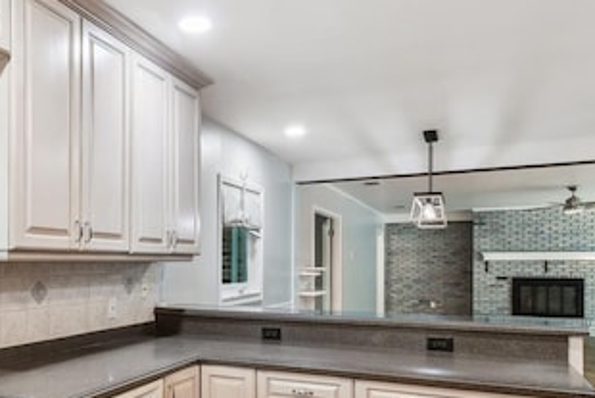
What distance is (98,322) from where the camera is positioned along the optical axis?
112 inches

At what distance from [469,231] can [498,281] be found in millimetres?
1123

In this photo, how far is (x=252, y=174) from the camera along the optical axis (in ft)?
16.6

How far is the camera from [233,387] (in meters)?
2.59

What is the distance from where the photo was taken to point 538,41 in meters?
3.15

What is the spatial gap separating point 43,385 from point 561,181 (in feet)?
26.8

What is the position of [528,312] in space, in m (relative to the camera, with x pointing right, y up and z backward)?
(4.03, -2.09, -11.49)

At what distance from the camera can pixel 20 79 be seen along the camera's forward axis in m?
2.00

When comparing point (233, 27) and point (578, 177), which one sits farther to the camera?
point (578, 177)

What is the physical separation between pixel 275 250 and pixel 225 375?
116 inches

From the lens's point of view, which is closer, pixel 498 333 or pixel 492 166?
pixel 498 333

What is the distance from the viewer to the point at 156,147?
292 cm

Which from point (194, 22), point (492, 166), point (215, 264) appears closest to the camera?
point (194, 22)

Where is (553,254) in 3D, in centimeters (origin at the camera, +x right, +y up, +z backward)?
(434, -103, -1134)

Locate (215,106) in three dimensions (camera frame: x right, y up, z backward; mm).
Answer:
(-576, 629, -4031)

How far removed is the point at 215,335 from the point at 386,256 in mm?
9405

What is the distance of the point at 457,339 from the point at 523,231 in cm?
923

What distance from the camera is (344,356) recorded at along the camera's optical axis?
2776mm

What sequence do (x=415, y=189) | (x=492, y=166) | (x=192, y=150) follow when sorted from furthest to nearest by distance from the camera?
(x=415, y=189), (x=492, y=166), (x=192, y=150)

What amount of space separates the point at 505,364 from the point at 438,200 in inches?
88.0

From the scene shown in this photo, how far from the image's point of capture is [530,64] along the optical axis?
11.4ft

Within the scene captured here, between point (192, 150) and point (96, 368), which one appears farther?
point (192, 150)

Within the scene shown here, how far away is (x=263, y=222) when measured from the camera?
5234 millimetres
